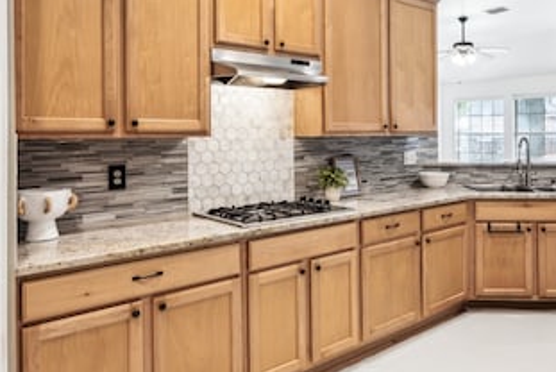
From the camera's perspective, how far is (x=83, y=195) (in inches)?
102

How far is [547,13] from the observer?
6313 mm

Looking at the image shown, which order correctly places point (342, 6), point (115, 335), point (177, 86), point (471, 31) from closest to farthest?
1. point (115, 335)
2. point (177, 86)
3. point (342, 6)
4. point (471, 31)

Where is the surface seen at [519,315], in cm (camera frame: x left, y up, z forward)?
(-179, -95, 378)

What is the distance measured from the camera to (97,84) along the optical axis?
2.31m

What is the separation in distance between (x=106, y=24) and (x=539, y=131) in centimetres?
815

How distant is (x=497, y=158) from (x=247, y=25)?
7569 mm

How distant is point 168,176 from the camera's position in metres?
2.88

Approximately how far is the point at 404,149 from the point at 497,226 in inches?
36.4

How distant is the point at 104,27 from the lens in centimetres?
231

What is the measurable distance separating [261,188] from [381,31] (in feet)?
4.41

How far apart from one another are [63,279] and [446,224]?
8.27ft

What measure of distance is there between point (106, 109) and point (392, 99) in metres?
1.97

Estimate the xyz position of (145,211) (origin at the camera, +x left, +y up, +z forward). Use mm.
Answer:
(665, -122, 2797)

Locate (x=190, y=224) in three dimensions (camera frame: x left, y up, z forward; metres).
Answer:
(0.42, -0.18, 2.69)

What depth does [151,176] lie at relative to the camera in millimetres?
2819

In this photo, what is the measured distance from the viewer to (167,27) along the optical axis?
248cm

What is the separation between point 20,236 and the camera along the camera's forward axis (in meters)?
2.37

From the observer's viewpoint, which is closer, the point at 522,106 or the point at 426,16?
the point at 426,16

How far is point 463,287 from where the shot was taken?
380cm

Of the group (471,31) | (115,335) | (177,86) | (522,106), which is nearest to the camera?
(115,335)

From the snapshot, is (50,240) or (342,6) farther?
(342,6)

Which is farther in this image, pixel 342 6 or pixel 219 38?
pixel 342 6
